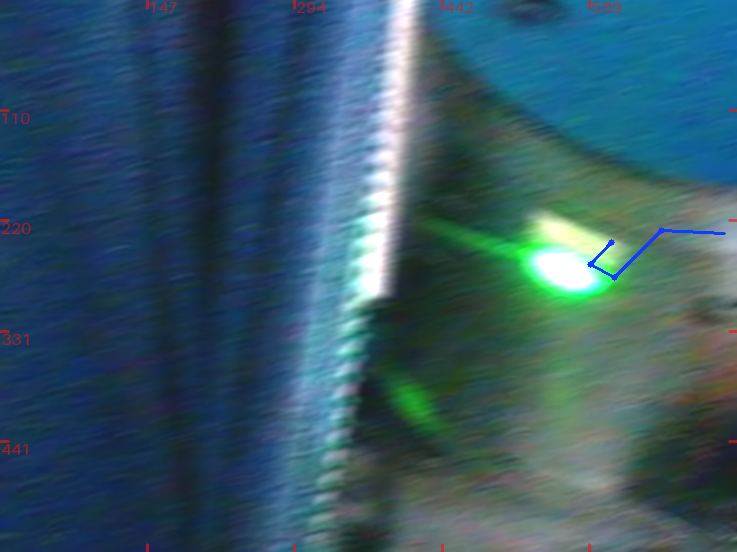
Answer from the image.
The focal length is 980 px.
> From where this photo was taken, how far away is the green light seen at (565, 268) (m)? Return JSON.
{"value_m": 0.086}
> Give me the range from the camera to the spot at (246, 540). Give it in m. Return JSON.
{"value_m": 0.068}
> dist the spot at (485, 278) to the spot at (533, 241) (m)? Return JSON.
{"value_m": 0.008}
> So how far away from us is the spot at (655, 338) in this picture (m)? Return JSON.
{"value_m": 0.090}
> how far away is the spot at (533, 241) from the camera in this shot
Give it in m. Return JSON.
{"value_m": 0.086}
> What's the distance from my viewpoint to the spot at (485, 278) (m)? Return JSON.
{"value_m": 0.093}
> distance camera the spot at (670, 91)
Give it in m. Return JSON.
{"value_m": 0.081}
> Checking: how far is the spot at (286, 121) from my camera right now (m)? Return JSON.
{"value_m": 0.071}
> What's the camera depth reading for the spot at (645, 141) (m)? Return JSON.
{"value_m": 0.078}
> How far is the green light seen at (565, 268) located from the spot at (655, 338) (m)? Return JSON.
{"value_m": 0.011}
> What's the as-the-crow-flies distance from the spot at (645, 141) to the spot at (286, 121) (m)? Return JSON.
{"value_m": 0.028}
